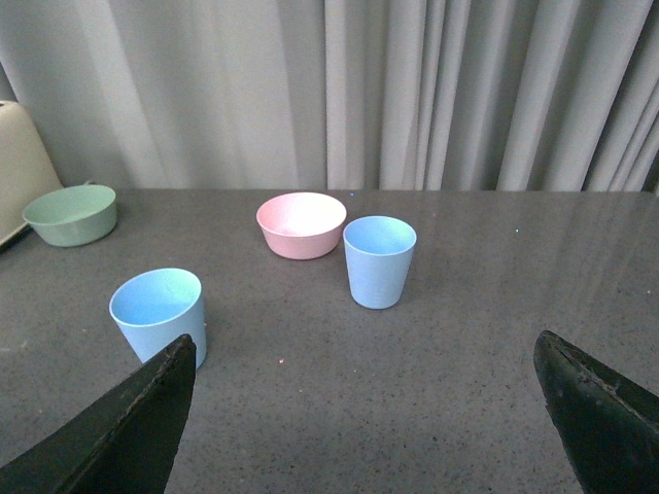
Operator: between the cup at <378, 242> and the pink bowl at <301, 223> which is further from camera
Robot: the pink bowl
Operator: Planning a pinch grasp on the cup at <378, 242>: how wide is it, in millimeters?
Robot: ~65 mm
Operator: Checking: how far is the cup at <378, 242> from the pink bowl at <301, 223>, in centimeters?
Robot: ~16.5 cm
